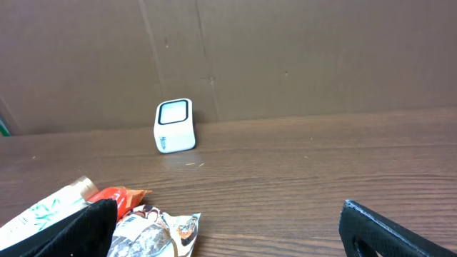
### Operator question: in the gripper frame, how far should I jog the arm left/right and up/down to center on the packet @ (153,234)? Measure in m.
left 0.088 and down 0.159

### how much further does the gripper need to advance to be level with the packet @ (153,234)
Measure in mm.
125

